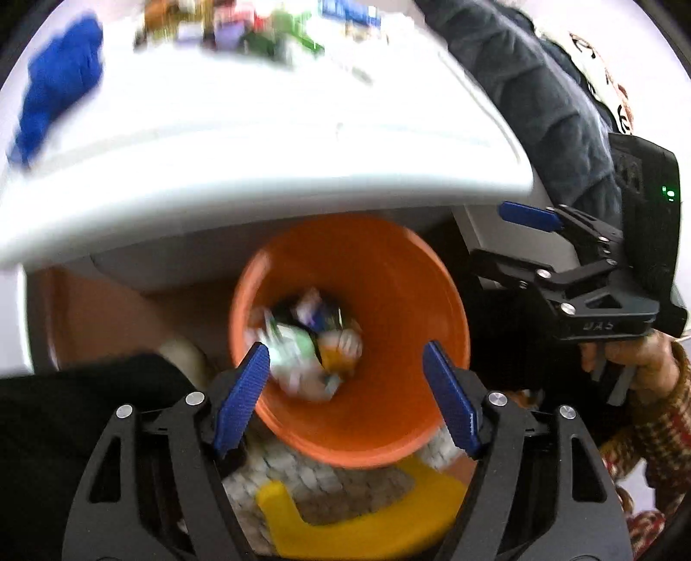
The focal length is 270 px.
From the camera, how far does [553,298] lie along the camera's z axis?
107mm

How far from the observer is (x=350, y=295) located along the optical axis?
0.44 metres

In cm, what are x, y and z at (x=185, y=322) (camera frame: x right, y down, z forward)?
(-30.4, 7.8, 43.0)

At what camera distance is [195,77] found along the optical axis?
0.499 ft

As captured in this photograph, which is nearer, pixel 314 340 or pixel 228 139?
pixel 228 139

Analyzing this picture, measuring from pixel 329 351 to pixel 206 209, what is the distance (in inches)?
12.86

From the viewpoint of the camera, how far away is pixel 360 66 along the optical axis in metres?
0.23

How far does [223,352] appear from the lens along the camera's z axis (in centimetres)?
44.1

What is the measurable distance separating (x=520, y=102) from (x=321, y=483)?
0.80 metres

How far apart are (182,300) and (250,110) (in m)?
0.40

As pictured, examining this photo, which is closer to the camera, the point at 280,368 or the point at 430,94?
the point at 430,94

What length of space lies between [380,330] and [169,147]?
0.37 metres

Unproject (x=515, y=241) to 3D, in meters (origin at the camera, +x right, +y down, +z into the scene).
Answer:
(0.325, -0.077, 0.438)

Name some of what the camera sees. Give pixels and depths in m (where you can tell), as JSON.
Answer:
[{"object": "woven mat", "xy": [277, 471], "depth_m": 0.390}, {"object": "orange bucket", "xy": [401, 276], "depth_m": 0.334}, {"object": "patterned knit sleeve", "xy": [664, 423]}]

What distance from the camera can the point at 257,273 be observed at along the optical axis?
209mm

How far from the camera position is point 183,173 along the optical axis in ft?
0.42

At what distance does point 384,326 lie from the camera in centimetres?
40.7

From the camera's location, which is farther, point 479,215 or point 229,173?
point 479,215
